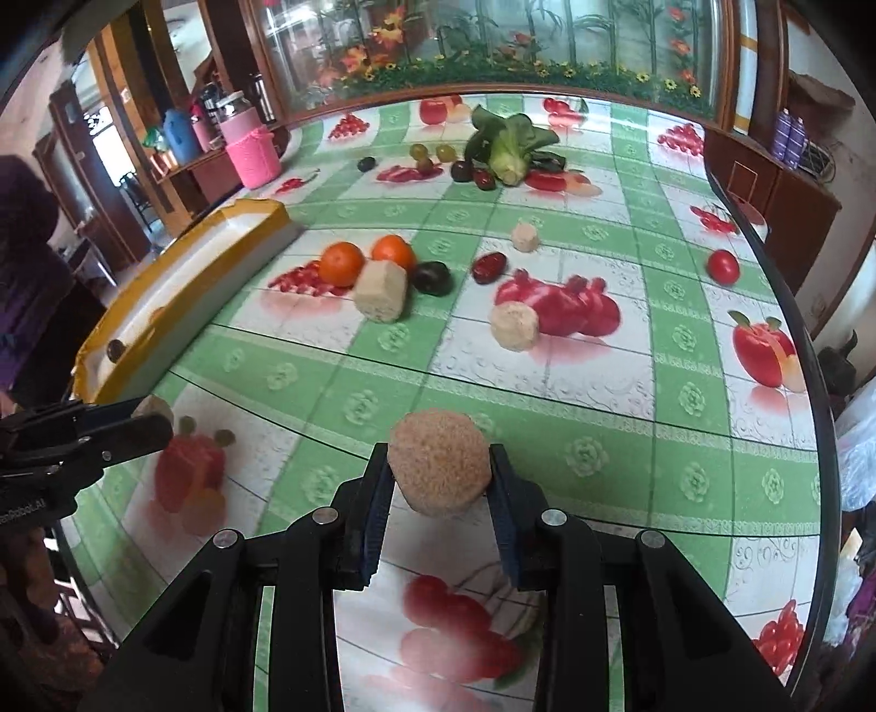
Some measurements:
**If the camera faces along -z, as in OpenGL, which would have the smaller z coordinate, the round tan chunk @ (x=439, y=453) or the orange @ (x=342, y=260)?
(1) the round tan chunk
(2) the orange**
2

**If a scanner read this picture from top to bottom, which of the round tan chunk or the orange @ (x=342, y=260) would get scanned last?
(1) the round tan chunk
(2) the orange**
1

